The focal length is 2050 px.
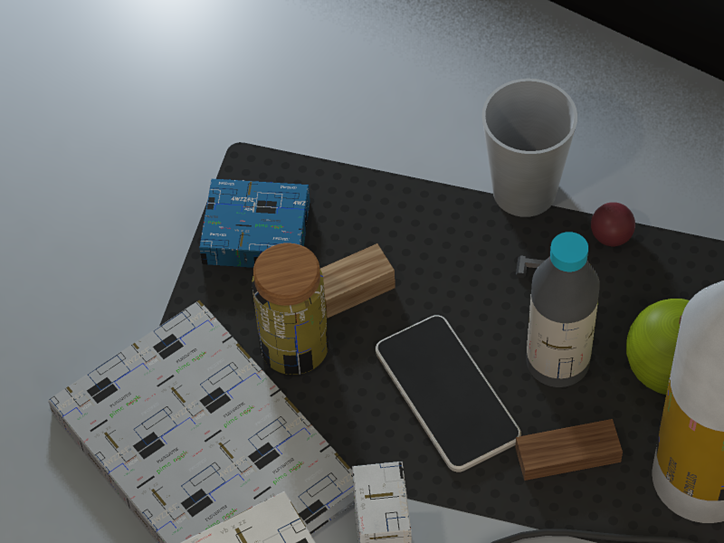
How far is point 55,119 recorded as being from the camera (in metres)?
1.949

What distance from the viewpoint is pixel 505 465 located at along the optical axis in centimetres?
173.2

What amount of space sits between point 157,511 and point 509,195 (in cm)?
43.2

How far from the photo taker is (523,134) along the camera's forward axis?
186.8cm

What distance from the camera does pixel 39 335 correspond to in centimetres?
181.6

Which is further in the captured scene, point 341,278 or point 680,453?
point 341,278

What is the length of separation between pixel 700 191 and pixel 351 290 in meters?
0.344

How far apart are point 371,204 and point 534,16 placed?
0.275 meters

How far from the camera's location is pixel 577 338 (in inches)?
67.27

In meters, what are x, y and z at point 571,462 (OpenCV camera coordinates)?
(0.175, 0.160, 1.713)

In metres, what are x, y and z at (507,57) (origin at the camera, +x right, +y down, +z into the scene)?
(0.140, -0.207, 1.977)

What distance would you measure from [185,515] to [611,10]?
71.2 cm

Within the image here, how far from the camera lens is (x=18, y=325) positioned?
1822 mm

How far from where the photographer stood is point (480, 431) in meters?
1.741

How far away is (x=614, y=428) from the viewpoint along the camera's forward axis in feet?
5.669

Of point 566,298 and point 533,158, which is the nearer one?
point 566,298
